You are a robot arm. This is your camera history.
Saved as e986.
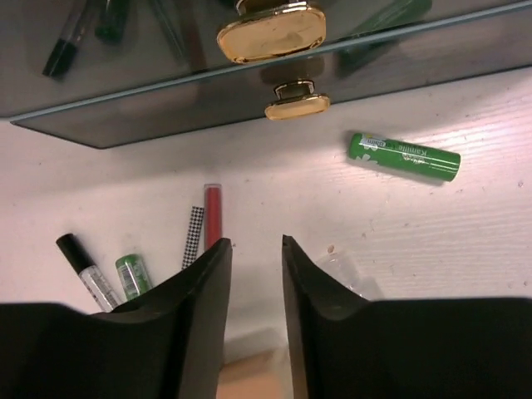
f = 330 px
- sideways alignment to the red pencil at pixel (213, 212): Left 3.4cm.
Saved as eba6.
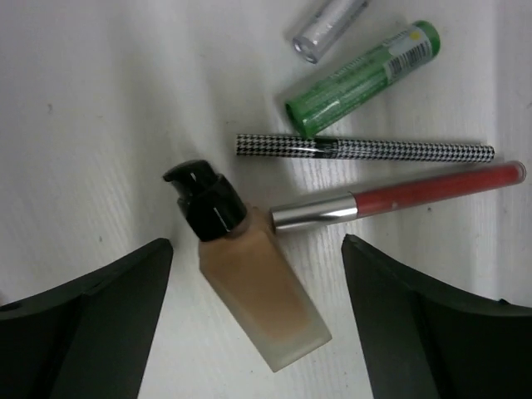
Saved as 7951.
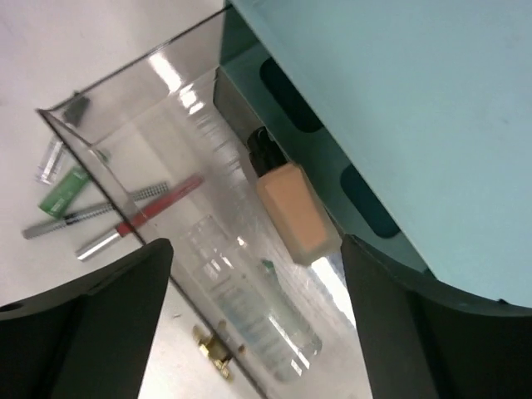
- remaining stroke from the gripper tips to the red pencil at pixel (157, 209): 11.4cm.
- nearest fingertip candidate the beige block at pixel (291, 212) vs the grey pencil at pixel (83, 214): The beige block.
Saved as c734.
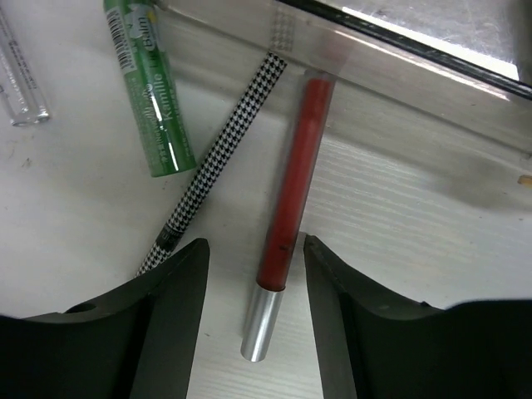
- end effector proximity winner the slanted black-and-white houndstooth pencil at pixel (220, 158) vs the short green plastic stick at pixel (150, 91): The slanted black-and-white houndstooth pencil.
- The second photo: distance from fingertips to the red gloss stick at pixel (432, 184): 9.1cm.
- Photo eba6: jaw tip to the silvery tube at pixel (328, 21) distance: 9.9cm.
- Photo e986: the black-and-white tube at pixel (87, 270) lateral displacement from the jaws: Left 13.6cm.
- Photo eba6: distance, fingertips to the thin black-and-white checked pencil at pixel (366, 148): 6.8cm.
